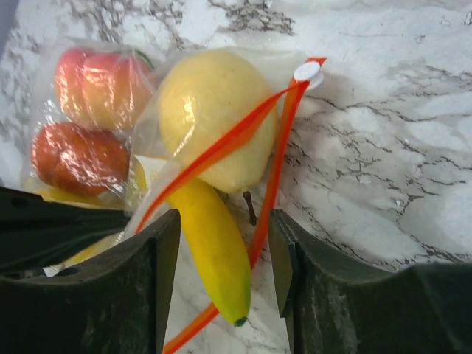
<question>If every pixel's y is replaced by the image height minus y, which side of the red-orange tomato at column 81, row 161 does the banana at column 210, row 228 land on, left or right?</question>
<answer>Right</answer>
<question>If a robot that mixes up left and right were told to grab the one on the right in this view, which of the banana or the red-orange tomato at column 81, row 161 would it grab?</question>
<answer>The red-orange tomato</answer>
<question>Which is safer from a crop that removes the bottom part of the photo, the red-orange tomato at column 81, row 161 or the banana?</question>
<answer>The red-orange tomato</answer>
